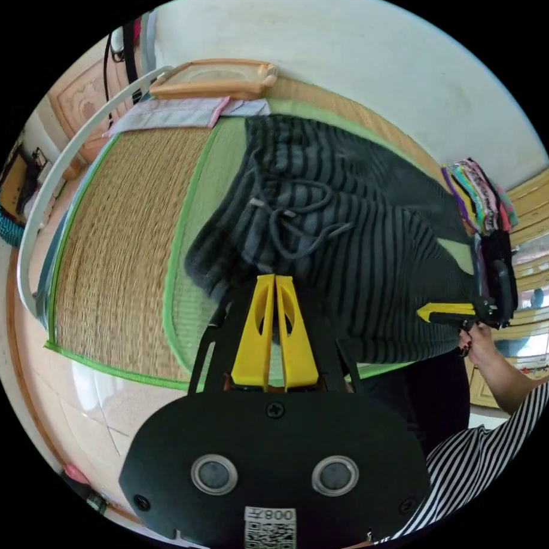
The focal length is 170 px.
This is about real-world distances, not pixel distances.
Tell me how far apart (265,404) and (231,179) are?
0.299 metres

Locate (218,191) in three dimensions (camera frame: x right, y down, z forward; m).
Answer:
(-0.089, -0.134, 0.244)

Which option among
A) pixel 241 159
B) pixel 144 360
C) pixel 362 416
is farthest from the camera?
pixel 241 159

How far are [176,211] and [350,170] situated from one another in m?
0.336

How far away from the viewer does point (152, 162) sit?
0.230 meters

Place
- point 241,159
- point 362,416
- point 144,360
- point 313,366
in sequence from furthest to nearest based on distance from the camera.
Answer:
point 241,159 → point 144,360 → point 313,366 → point 362,416

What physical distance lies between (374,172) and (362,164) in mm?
44

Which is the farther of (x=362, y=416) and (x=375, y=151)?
(x=375, y=151)

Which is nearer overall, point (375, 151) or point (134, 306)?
point (134, 306)

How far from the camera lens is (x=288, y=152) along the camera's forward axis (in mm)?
266

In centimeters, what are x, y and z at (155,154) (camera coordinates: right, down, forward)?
(-23.6, -24.1, 23.5)

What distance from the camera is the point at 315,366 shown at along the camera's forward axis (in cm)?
6.4

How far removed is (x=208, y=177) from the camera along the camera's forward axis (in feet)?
0.808

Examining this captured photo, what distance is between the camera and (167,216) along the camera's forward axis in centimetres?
22.2

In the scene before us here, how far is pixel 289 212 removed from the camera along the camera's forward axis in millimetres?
239

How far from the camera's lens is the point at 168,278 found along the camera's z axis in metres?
0.204

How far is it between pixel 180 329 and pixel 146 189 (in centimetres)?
24.1

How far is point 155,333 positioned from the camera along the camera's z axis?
0.186 metres

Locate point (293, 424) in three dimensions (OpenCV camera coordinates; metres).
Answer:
(0.006, 0.048, 0.040)

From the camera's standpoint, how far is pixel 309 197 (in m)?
0.253

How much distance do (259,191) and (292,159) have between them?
0.101 metres

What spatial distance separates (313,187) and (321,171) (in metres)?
0.046

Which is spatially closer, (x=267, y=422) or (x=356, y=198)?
(x=267, y=422)
